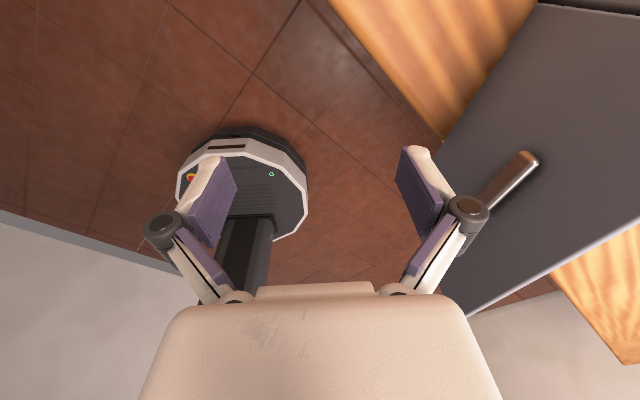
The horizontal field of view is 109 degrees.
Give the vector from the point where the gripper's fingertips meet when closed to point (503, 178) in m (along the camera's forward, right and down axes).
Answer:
(0.054, 0.153, 0.001)

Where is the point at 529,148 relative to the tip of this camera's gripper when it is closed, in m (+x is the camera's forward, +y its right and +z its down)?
(0.046, 0.167, -0.022)

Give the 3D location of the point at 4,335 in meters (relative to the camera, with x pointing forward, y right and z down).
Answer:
(1.216, -1.657, 0.712)

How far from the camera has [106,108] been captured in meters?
0.955

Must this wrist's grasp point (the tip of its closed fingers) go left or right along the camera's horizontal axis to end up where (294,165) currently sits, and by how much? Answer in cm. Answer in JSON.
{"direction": "left", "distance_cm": 10.5}

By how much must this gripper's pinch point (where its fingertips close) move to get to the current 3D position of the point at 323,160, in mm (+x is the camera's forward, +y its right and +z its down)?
(1031, 21, -180)

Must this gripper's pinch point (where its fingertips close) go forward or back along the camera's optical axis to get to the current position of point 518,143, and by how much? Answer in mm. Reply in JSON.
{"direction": "forward", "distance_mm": 55}

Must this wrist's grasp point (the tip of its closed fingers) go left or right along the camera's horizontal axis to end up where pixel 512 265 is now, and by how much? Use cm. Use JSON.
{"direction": "right", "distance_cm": 15.4}

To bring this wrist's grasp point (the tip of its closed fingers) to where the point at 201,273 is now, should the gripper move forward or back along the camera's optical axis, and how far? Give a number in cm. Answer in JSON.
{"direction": "back", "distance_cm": 5.8}

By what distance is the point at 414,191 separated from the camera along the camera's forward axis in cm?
11.3

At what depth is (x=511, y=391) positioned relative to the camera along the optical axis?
2.268 m

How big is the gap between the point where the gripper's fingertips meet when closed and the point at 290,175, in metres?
0.786

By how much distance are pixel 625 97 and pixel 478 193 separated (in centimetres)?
10.6

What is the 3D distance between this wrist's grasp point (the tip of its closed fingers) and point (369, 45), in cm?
15.6

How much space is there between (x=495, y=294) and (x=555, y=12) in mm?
223

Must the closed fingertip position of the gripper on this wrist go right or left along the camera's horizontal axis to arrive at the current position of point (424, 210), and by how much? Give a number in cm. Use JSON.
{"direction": "right", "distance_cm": 5.0}

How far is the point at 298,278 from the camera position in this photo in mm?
2027

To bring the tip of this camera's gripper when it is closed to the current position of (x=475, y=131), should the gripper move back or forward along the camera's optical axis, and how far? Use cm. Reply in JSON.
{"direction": "forward", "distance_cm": 10.0}

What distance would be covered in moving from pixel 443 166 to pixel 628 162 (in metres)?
0.151

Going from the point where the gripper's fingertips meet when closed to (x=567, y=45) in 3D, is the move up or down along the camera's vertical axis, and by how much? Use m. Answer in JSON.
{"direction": "up", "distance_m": 0.091}
